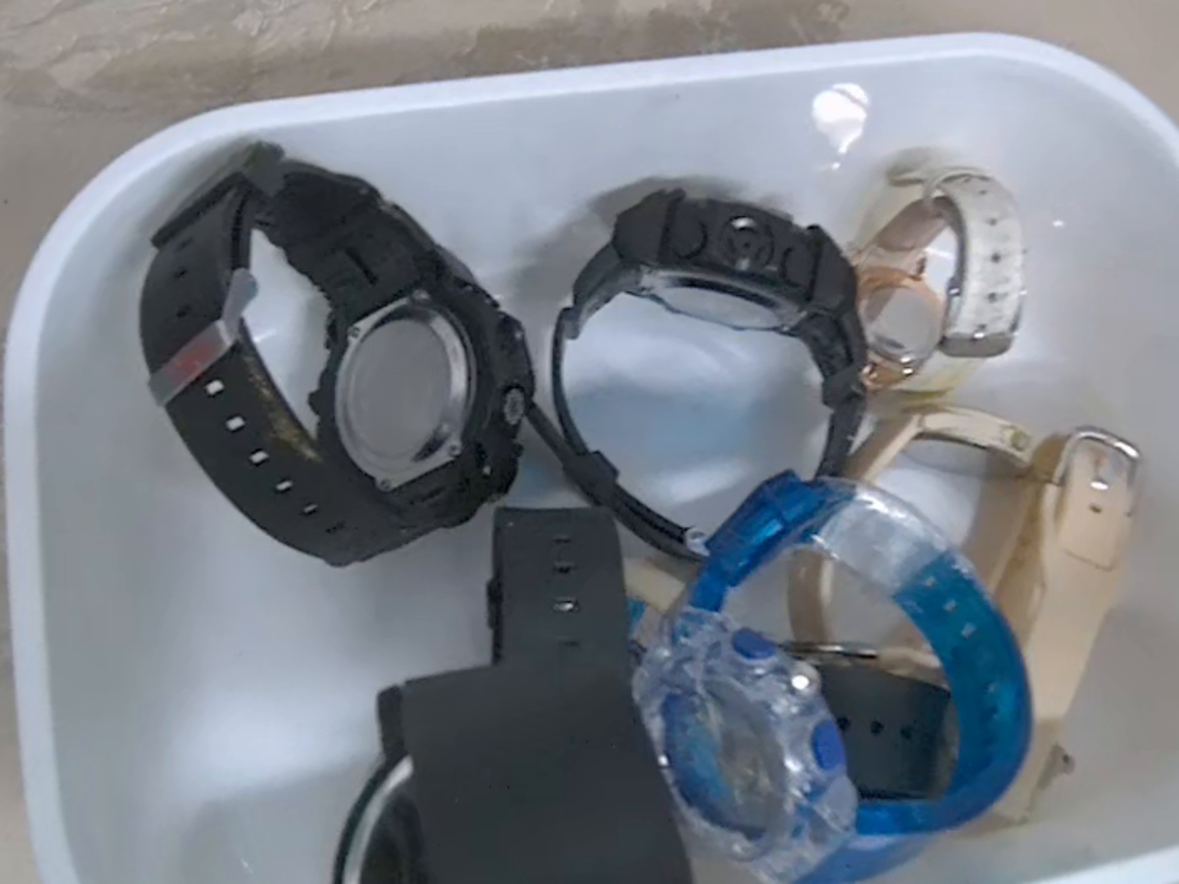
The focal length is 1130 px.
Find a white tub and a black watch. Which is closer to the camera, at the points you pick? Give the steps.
White tub: at (208, 658), depth ≈ 24.5 cm
Black watch: at (342, 462), depth ≈ 19.7 cm
Compare the depths: 19.7 < 24.5
Closer to the camera: black watch
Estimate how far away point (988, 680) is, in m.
0.217
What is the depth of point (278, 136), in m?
0.215
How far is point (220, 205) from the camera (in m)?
0.195
